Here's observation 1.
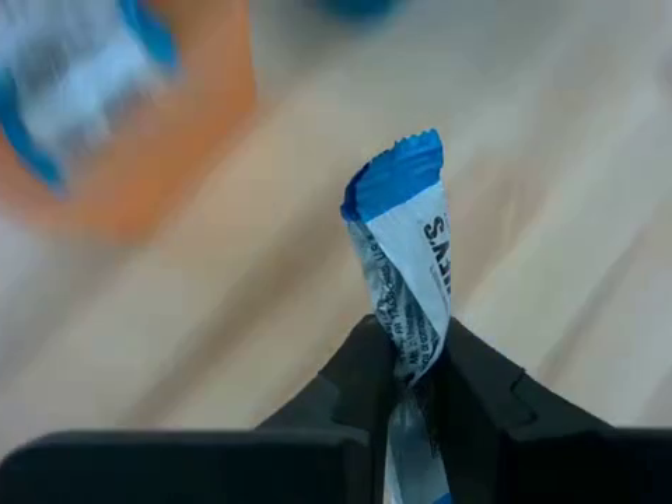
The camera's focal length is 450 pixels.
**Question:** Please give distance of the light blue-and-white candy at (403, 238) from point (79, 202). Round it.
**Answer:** distance from the light blue-and-white candy at (403, 238) to point (79, 202) is roughly 20 cm

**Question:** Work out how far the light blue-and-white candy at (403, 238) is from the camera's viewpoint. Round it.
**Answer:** From the viewpoint of this photo, the light blue-and-white candy at (403, 238) is 8 cm away.

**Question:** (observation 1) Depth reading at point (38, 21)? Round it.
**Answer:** The camera is separated from point (38, 21) by 22 cm.

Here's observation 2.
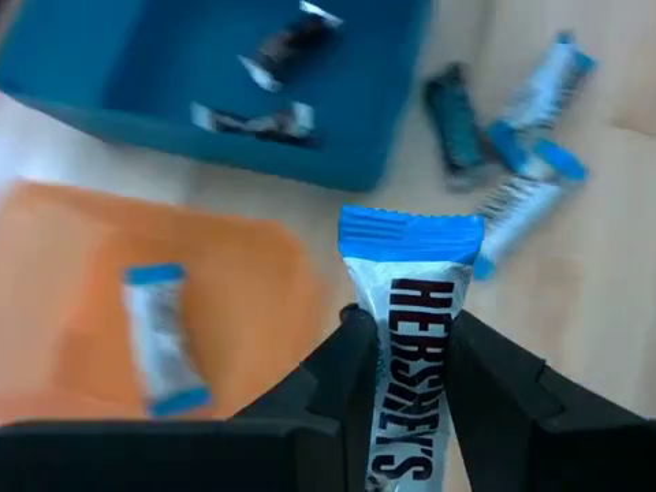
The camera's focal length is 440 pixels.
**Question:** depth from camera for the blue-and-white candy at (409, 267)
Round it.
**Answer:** In camera coordinates, the blue-and-white candy at (409, 267) has a depth of 9 cm.

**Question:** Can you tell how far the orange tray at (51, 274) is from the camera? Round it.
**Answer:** The orange tray at (51, 274) appears at a camera distance of 31 cm.

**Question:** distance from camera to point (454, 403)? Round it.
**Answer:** Point (454, 403) lies at roughly 9 cm from the camera.

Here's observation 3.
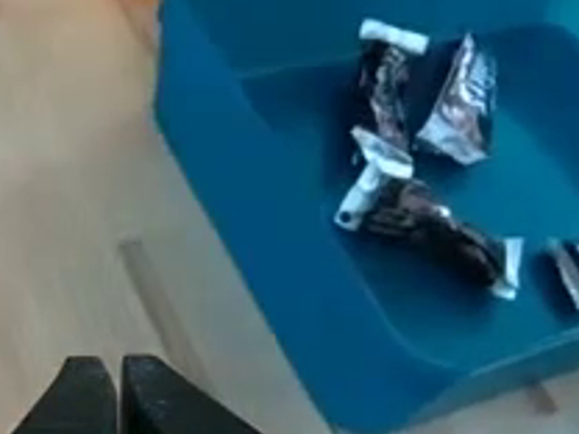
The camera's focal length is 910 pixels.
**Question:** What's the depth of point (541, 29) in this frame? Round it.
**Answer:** The photo places point (541, 29) at a depth of 50 cm.

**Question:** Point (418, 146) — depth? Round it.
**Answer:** Measured from the camera, point (418, 146) is 41 cm away.

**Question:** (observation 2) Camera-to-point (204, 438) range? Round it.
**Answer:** The camera's distance to point (204, 438) comes out to 4 cm.

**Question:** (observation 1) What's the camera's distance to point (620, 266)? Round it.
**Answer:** The camera is separated from point (620, 266) by 21 cm.

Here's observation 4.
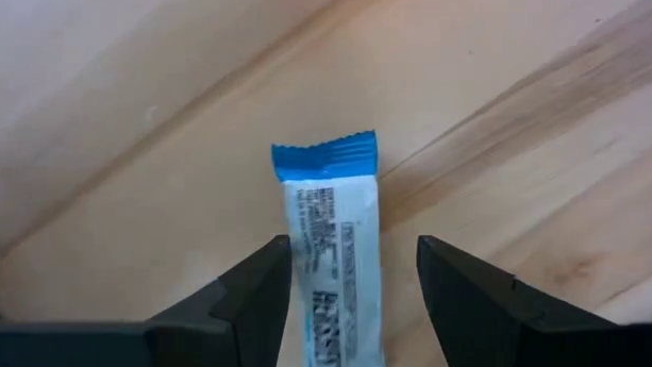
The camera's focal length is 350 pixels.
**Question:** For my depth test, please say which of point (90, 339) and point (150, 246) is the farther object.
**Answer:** When point (90, 339) and point (150, 246) are compared by camera distance, the farther is point (150, 246).

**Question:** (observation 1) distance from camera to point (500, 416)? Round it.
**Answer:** Looking through the camera, point (500, 416) is about 6 cm away.

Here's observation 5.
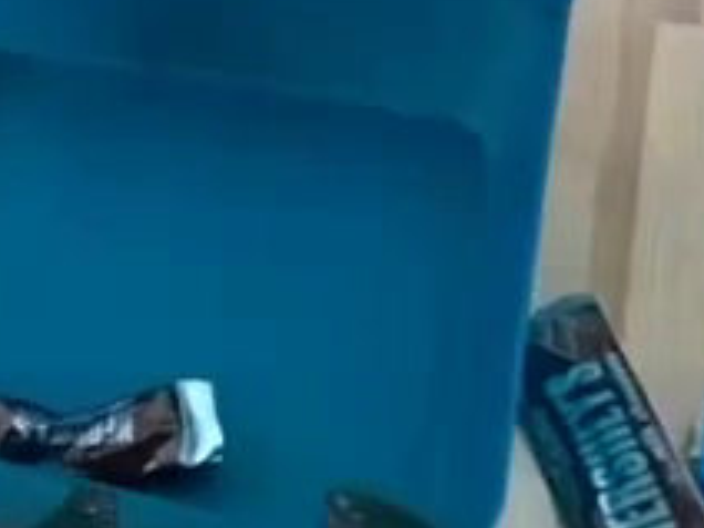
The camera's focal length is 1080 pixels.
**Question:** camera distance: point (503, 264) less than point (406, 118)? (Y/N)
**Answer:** Y

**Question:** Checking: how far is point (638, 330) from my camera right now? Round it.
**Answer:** The z-distance from the camera to point (638, 330) is 32 cm.

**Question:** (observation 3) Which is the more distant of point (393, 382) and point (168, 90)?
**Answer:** Given point (393, 382) and point (168, 90), the farther one from the lens is point (168, 90).

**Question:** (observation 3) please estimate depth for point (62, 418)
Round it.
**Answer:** Point (62, 418) is at a depth of 8 cm.

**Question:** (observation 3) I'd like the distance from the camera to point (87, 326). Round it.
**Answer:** Point (87, 326) sits 31 cm from the camera.

